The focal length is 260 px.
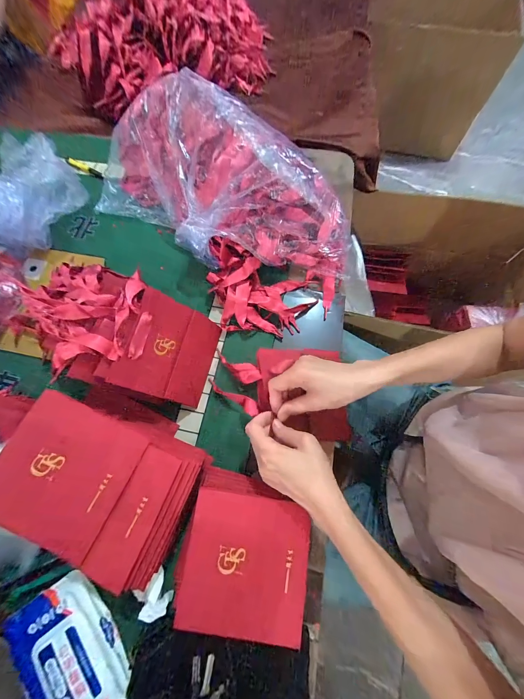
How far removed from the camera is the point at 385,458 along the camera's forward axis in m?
0.481

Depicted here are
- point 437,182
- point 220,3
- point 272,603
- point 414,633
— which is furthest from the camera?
point 437,182

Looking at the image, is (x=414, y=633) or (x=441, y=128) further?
(x=441, y=128)

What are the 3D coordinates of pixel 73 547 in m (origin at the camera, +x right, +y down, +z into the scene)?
(-0.201, 0.211, 0.281)

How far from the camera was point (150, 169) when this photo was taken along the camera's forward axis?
0.481 metres

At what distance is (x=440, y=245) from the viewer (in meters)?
0.752

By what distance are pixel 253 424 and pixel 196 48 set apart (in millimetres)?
898

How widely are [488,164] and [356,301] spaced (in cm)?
115.4

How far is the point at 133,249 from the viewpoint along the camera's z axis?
50.9cm

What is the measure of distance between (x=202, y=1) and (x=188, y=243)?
0.703 meters

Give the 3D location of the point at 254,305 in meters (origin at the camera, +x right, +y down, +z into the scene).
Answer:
(-0.013, -0.076, 0.452)

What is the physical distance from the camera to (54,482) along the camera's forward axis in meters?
0.291

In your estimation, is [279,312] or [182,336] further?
[279,312]

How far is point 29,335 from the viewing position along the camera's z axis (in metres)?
0.461

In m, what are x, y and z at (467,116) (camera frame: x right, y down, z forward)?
(0.856, -0.968, 1.098)

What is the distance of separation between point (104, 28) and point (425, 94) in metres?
1.014

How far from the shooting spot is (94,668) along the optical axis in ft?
1.003

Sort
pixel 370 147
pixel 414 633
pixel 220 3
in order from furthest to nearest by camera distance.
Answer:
pixel 370 147
pixel 220 3
pixel 414 633

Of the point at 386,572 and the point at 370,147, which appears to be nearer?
the point at 386,572

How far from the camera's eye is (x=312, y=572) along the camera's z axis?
35.3 centimetres

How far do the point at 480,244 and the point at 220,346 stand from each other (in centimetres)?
78.7

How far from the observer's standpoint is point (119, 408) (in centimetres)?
39.1

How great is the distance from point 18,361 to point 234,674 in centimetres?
54.3
